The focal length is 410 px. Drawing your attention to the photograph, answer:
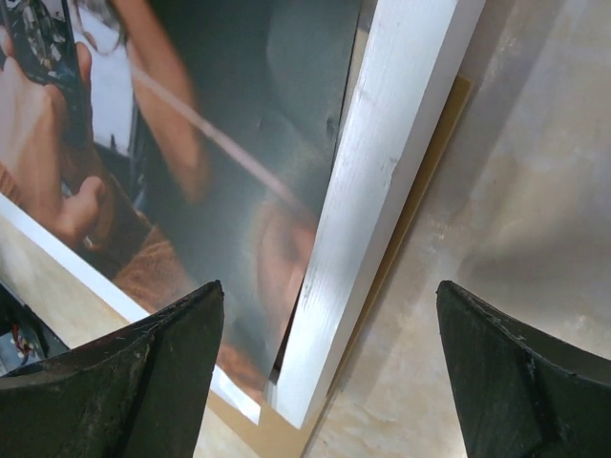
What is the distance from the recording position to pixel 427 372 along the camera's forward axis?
0.585 feet

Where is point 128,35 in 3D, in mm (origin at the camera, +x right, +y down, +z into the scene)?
(-85, -93, 206)

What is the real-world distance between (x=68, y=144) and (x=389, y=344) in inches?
8.97

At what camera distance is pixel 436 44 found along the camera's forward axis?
104 millimetres

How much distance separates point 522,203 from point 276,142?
0.325 ft

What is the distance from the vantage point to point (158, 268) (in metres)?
0.24

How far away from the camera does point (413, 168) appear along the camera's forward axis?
0.438 ft

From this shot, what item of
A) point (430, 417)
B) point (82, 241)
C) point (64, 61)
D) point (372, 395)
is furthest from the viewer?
point (82, 241)

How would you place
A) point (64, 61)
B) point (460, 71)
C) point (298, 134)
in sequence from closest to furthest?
point (460, 71)
point (298, 134)
point (64, 61)

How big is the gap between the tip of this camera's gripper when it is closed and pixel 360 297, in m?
0.02

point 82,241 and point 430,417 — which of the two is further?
point 82,241

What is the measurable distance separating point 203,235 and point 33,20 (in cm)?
16.8

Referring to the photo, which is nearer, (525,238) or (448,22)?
(448,22)

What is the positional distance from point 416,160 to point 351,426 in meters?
0.17

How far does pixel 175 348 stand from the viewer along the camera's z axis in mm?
104

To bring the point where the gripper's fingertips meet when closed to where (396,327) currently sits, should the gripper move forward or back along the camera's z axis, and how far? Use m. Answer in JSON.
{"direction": "forward", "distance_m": 0.030}

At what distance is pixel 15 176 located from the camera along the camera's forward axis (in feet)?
1.04

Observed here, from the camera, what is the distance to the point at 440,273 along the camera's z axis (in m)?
0.15

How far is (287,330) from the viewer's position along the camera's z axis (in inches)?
7.70

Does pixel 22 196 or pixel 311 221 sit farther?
pixel 22 196

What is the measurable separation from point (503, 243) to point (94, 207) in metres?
0.24

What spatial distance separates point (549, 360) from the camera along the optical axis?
0.245ft

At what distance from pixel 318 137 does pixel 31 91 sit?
0.22 metres

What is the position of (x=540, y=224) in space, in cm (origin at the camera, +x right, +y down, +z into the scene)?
(7.3, -0.1, 12.2)

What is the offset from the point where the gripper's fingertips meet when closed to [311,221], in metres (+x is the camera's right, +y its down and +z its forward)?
(-0.006, -0.024, 0.024)

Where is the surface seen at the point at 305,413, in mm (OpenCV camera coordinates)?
(0, 90, 200)

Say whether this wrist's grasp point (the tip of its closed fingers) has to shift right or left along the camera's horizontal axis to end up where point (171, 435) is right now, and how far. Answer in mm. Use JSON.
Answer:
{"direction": "left", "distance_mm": 41}
